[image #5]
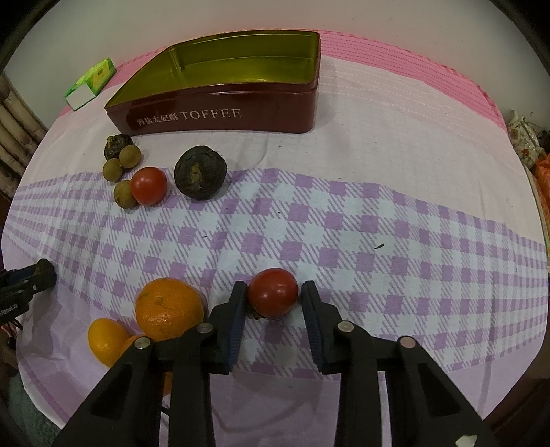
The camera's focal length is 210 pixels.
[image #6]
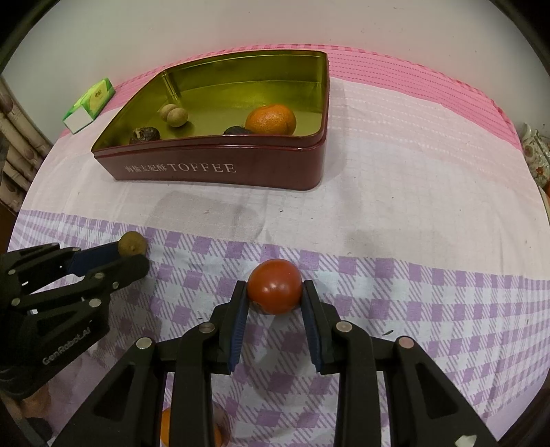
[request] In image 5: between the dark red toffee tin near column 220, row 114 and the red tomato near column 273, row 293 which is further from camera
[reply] The dark red toffee tin, I'd say.
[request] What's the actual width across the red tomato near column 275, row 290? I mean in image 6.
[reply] 0.029m wide.
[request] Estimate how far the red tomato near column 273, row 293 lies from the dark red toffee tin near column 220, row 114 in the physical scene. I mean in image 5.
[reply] ~0.152m
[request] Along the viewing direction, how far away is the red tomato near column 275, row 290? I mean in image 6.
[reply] Roughly 0.104m from the viewpoint.
